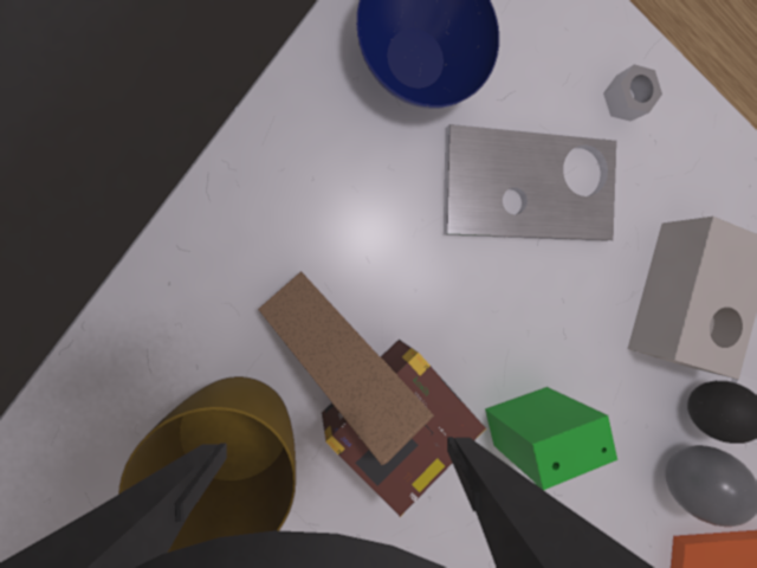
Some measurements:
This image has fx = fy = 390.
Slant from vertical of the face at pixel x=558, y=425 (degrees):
0
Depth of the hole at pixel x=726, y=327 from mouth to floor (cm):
2.4
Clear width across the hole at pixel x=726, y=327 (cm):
3.6
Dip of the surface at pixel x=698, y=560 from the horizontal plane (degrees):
0
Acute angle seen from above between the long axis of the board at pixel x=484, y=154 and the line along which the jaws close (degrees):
2
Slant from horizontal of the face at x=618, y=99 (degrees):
90
